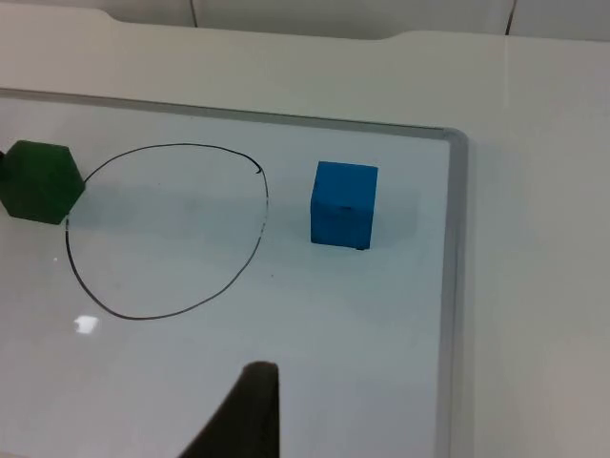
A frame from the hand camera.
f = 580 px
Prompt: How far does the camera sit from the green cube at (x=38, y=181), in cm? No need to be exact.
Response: ~48 cm.

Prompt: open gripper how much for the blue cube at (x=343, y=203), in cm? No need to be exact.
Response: ~5 cm.

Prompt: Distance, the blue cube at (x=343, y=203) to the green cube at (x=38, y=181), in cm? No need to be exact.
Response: ~25 cm.

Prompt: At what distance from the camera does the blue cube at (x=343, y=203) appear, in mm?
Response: ~439 mm.

